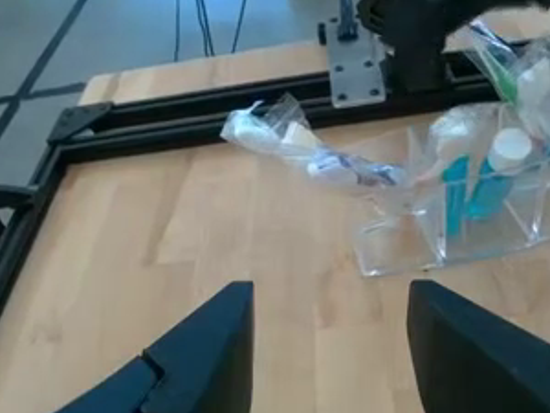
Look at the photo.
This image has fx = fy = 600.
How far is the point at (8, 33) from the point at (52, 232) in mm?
3121
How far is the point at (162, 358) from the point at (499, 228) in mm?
399
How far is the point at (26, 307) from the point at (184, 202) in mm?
156
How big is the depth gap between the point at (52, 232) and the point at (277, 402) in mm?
166
